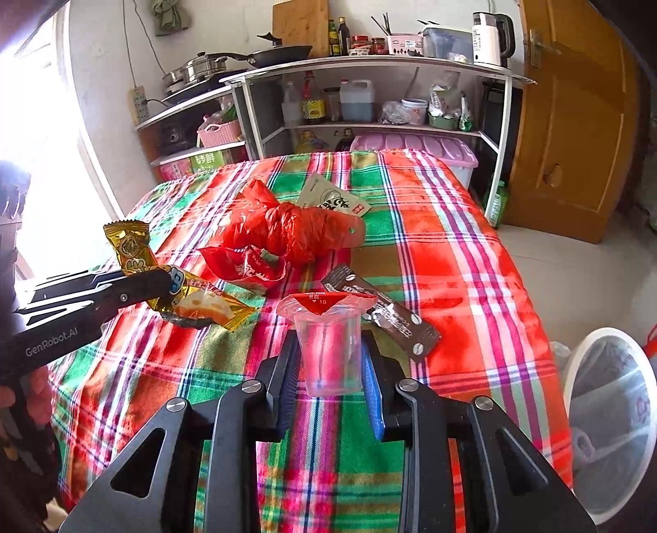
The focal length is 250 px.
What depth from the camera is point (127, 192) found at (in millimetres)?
987

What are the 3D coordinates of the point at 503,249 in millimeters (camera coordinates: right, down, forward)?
(172, -26, 202)

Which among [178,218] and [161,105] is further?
[161,105]

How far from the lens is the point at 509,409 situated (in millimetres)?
108

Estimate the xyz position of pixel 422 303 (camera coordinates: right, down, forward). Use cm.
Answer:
(6.8, 1.9, 17.1)

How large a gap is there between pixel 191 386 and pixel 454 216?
0.29m

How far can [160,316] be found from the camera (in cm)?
18.9

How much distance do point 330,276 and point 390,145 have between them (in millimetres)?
969

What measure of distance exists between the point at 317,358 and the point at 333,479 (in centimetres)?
7.3

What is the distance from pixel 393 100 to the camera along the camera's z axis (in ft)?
3.30

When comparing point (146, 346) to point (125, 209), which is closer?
point (146, 346)

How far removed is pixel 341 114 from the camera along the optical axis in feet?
3.37

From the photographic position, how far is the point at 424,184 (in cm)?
29.1

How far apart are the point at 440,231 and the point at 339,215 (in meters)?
0.10

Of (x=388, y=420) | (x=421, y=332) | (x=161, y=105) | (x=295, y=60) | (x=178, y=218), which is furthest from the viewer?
(x=161, y=105)

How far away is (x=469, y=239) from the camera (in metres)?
0.21

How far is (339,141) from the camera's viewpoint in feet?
3.81

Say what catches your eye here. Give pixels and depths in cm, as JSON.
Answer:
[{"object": "plaid tablecloth", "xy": [452, 254], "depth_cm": 20.2}]
